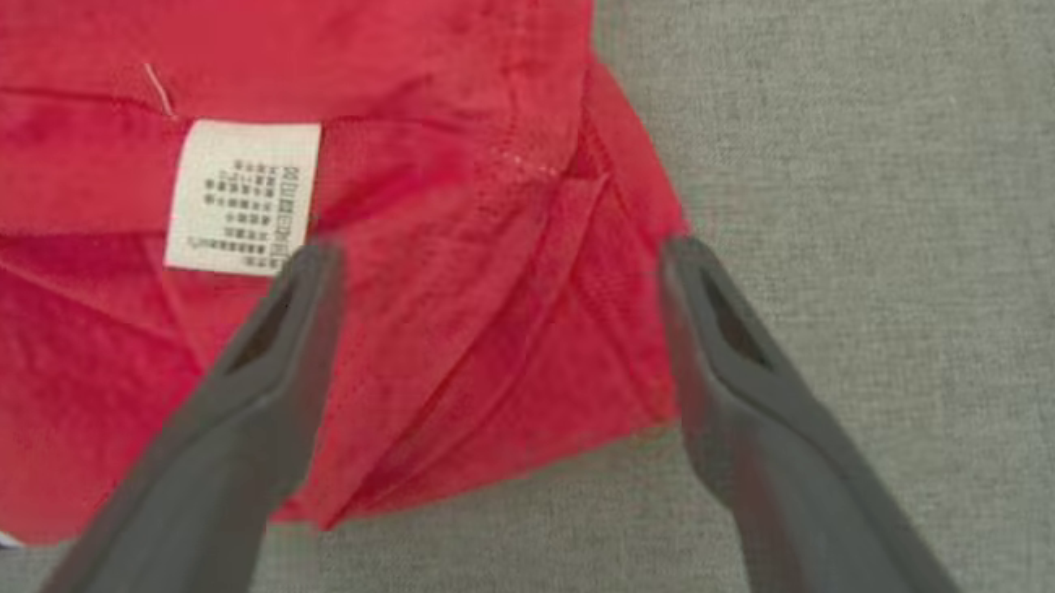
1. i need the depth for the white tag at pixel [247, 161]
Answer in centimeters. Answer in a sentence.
The camera sees the white tag at pixel [247, 161] at a depth of 16.0cm.
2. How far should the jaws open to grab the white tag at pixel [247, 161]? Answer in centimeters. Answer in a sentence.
Edge to edge, the white tag at pixel [247, 161] spans 2.7cm.
